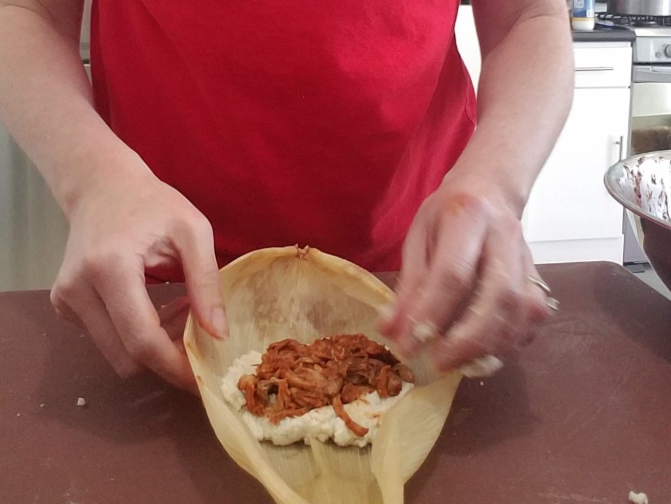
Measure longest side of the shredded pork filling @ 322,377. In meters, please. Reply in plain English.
0.084 m or so.
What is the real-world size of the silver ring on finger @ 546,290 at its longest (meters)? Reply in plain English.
Approximately 0.021 m.
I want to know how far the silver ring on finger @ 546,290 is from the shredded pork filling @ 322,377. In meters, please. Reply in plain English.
Around 0.115 m.
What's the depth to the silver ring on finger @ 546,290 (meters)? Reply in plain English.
The depth is 0.509 m.
